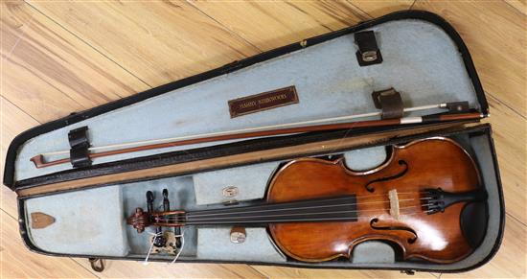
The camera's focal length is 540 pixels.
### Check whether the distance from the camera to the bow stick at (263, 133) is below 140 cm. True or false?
True

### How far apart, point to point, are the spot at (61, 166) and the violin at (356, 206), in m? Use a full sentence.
A straight line from the spot at (61, 166) to the violin at (356, 206) would be 0.512 m long.

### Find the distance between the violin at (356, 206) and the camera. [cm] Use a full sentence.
In this image, the depth of the violin at (356, 206) is roughly 87.8 cm.

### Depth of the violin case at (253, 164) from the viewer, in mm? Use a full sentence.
Measured from the camera, the violin case at (253, 164) is 889 mm away.

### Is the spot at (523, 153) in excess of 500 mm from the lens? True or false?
True

